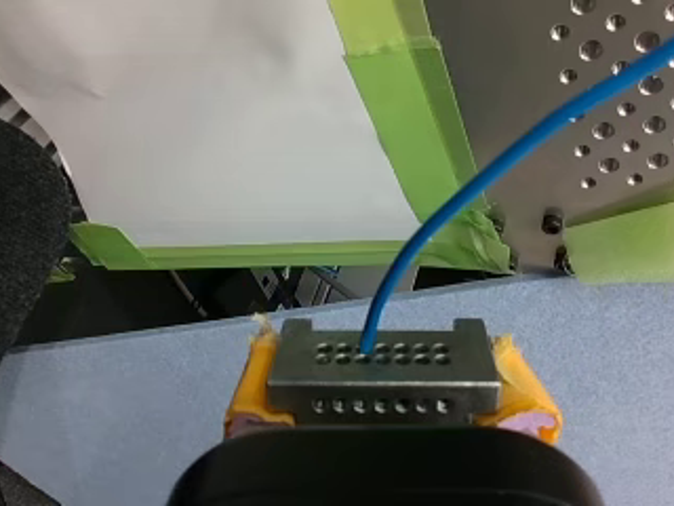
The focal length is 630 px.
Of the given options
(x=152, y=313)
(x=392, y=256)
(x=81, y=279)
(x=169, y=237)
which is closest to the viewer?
(x=392, y=256)

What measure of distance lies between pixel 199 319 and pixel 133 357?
1.303 feet

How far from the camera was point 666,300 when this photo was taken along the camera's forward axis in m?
0.347

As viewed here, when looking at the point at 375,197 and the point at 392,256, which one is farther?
the point at 392,256

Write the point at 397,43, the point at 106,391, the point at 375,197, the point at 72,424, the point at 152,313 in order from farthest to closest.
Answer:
the point at 152,313
the point at 72,424
the point at 106,391
the point at 375,197
the point at 397,43

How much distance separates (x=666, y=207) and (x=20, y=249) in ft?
1.270

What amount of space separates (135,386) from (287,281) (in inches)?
20.47

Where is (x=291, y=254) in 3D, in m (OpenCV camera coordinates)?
(-0.030, 0.001, 0.430)

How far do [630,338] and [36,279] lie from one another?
1.248 feet

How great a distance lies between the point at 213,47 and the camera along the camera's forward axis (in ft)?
1.019

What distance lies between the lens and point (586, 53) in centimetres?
24.7

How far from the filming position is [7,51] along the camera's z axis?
387mm

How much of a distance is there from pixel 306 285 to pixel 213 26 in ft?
2.565

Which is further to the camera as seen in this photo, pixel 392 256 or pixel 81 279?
pixel 81 279

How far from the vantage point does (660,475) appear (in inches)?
17.88

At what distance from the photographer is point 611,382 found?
400 mm

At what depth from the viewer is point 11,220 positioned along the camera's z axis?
1.413 ft

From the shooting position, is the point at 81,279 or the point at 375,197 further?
the point at 81,279

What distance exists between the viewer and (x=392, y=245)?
38.5cm

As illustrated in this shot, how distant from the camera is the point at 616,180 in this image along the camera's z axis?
28.9cm

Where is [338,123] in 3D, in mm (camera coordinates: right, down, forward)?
(1, -64, 316)

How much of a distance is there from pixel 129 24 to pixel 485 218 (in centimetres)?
20.4

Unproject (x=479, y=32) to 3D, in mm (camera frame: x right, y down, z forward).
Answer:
(57, -88, 253)
